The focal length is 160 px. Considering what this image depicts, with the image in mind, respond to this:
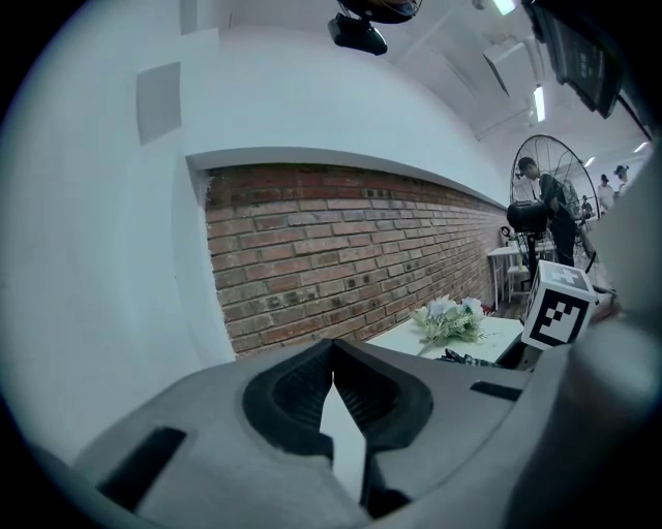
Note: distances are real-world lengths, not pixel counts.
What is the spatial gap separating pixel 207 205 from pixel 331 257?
52.6 cm

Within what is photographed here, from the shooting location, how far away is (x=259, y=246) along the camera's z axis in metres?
0.534

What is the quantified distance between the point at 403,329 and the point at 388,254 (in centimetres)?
40.3

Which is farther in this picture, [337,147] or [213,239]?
[337,147]

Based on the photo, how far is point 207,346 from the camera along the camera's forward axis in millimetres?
328

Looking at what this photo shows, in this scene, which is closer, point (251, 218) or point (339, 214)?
point (251, 218)

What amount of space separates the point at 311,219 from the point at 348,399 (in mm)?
607

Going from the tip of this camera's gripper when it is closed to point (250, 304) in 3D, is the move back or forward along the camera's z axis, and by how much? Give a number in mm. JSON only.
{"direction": "forward", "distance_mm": 395}

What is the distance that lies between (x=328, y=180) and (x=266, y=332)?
2.252 feet

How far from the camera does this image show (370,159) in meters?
0.606

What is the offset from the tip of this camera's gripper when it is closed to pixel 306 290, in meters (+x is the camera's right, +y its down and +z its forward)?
(-0.101, 0.049, 0.476)

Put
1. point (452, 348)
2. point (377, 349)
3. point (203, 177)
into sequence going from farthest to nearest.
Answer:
point (203, 177)
point (452, 348)
point (377, 349)

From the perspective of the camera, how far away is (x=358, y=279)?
675mm

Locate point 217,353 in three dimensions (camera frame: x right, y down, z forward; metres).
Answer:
(-0.336, 0.267, 0.365)

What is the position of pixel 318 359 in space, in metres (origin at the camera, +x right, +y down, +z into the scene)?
(-0.008, 0.057, 0.085)

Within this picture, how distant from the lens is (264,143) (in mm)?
411

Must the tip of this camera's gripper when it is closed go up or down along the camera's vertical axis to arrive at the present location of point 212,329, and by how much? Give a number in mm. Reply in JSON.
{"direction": "down", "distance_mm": 143}

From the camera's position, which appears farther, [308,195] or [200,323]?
[308,195]

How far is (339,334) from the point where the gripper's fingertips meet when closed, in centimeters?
56.6

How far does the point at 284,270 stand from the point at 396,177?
848mm

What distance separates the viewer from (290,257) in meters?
0.575

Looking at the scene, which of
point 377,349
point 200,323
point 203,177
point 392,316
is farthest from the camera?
point 392,316

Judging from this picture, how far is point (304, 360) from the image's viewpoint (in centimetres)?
7.7

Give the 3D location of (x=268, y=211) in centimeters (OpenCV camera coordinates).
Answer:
(-23.8, -20.3, 55.4)

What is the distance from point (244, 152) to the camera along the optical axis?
409 millimetres

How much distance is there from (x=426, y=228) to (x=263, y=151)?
98.2cm

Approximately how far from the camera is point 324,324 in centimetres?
59.9
